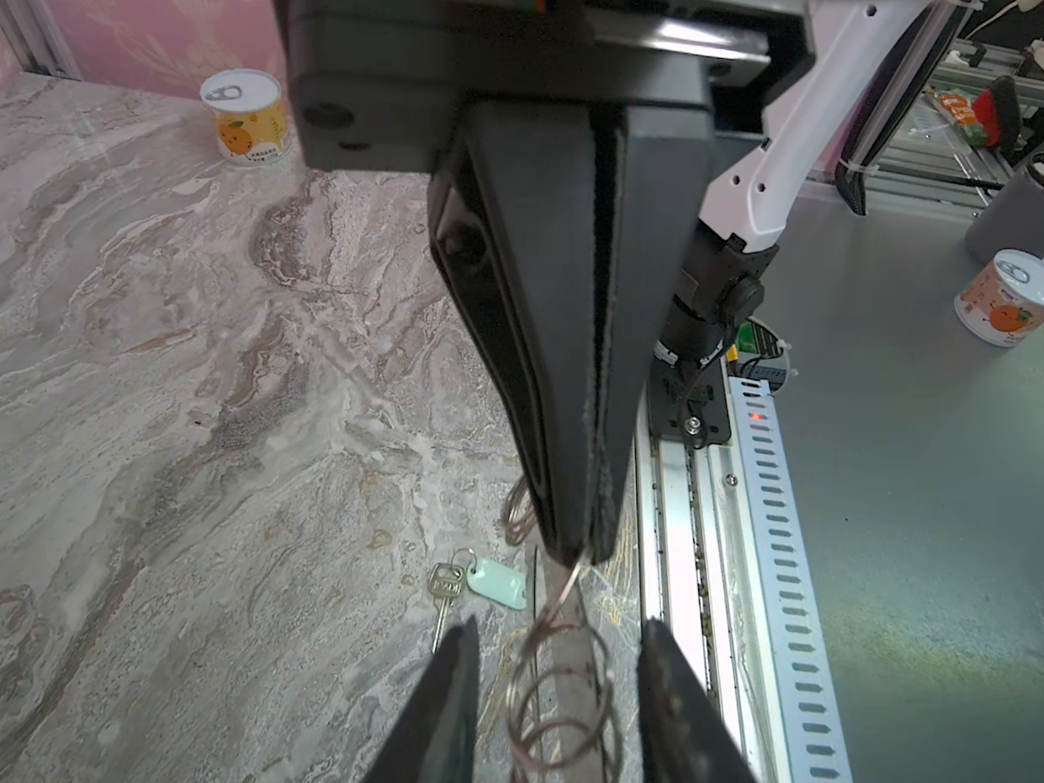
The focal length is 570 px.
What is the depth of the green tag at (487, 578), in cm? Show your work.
True size ≈ 4.4 cm
Edges: (466, 569), (525, 594)
Apparent size = √((525 − 466)² + (594 − 569)²) = 64 px
Depth = focal length × true size ÷ apparent size = 570 × 4.4 ÷ 64 = 39.2 cm
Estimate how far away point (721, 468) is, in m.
0.47
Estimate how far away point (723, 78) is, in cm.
11.9
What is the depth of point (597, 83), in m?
0.10
